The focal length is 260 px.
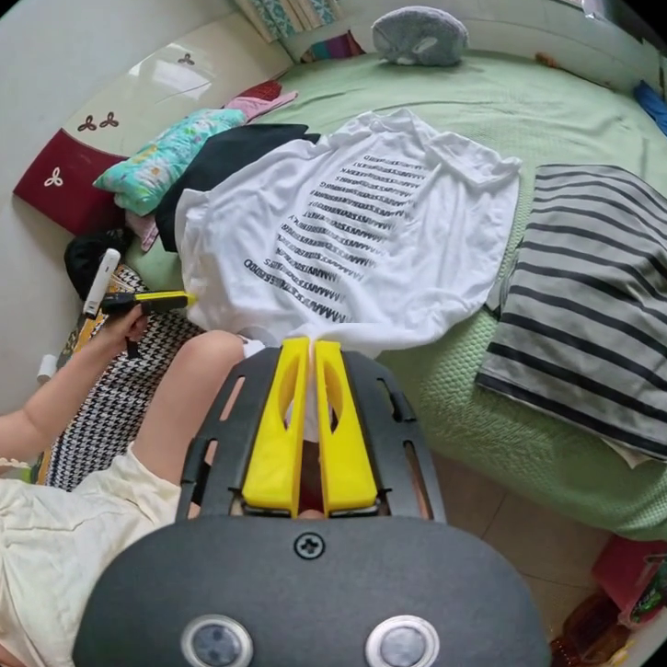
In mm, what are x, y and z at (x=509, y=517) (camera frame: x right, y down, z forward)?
(521, 519, 521)

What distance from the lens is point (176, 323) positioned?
0.831m

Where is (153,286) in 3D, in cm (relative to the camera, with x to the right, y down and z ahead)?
(-55.2, -15.2, 66.5)

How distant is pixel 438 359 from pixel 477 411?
0.252ft

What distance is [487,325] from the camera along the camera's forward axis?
0.278 meters

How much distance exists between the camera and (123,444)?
74.4 centimetres

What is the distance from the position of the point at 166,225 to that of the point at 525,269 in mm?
705

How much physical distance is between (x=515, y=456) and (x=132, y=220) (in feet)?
4.001

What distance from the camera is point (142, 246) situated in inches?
27.80

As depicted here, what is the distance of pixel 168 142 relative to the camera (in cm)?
63.8

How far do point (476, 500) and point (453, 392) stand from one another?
57.9cm

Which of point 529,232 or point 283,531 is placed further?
point 529,232

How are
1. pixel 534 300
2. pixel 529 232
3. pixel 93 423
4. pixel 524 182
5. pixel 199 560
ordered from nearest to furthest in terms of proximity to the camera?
pixel 199 560, pixel 534 300, pixel 529 232, pixel 524 182, pixel 93 423

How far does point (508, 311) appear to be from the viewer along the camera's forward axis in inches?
9.84

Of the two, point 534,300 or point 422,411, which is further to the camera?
point 422,411

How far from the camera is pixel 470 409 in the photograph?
26.3 cm

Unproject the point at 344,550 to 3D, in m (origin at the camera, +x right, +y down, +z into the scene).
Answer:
(0.003, 0.045, 0.042)

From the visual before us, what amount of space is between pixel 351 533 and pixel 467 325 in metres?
0.295

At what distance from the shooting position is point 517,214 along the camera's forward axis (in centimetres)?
31.0

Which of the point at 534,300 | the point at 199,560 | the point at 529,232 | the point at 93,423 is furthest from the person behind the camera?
the point at 93,423

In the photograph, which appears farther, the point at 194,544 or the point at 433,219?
the point at 433,219

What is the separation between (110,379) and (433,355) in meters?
0.979

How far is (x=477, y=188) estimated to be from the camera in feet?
1.174
